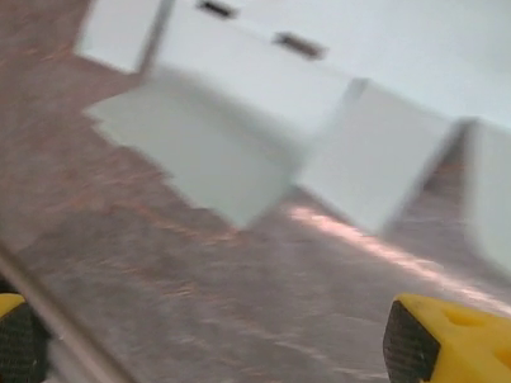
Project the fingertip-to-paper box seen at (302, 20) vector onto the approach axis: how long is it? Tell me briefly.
Roughly 12.5 cm.
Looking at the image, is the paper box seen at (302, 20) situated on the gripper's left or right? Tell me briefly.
My answer: right.
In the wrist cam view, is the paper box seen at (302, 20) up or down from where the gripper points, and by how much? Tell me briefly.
Estimate: 2.6 cm up.
